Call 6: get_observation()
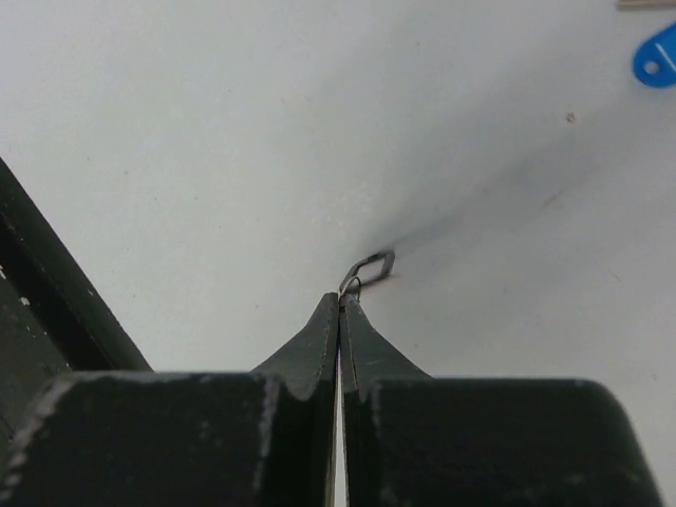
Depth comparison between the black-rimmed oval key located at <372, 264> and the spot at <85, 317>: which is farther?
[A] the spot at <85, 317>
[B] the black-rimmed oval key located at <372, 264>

A

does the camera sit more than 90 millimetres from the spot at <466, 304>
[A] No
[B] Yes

B

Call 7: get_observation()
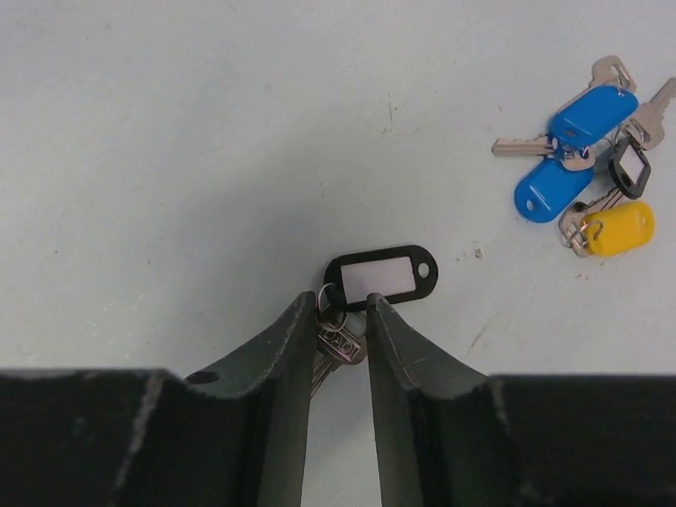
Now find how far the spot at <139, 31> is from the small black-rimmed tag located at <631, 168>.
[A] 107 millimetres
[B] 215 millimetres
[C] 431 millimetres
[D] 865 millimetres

B

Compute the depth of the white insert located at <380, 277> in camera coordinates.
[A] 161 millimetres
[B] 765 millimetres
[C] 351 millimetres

A

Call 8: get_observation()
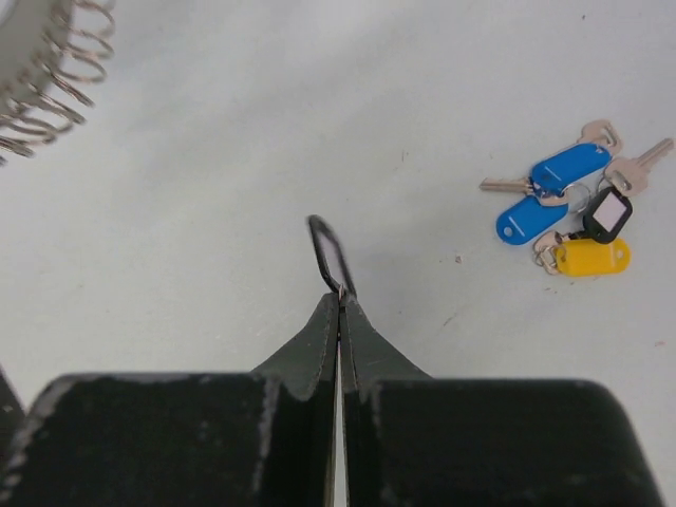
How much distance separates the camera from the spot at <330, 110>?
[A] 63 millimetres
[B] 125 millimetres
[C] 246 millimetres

C

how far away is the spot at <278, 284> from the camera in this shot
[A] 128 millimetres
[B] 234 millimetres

B

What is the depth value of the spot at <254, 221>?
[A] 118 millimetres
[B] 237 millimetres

B

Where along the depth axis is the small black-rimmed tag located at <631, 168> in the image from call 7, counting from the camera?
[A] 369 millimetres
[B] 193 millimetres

B

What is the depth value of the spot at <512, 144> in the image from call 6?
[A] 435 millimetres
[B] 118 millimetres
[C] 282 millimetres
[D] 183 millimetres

D

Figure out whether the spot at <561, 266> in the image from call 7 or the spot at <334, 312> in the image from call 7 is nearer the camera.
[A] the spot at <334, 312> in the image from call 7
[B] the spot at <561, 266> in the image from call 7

A

